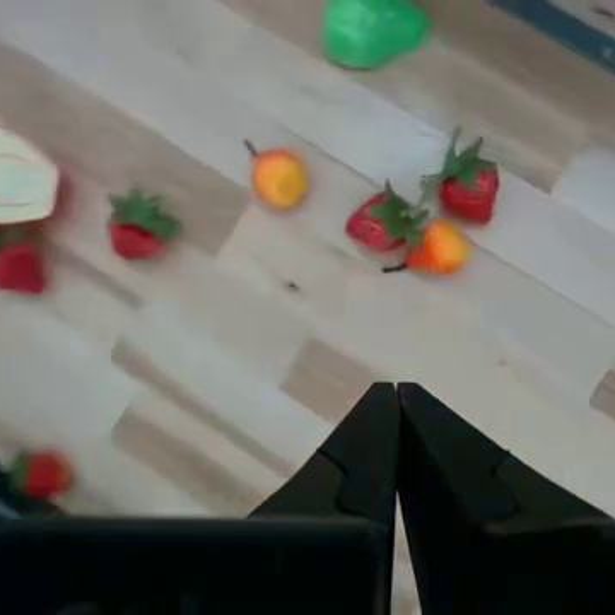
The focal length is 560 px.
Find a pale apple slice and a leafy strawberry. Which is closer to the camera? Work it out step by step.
Pale apple slice: pixel (7, 188), depth ≈ 32.4 cm
Leafy strawberry: pixel (386, 221), depth ≈ 29.3 cm
Depths: 29.3 < 32.4
Closer to the camera: leafy strawberry
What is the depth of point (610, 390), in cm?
30.8
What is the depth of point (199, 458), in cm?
33.7
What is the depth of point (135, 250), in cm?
32.0
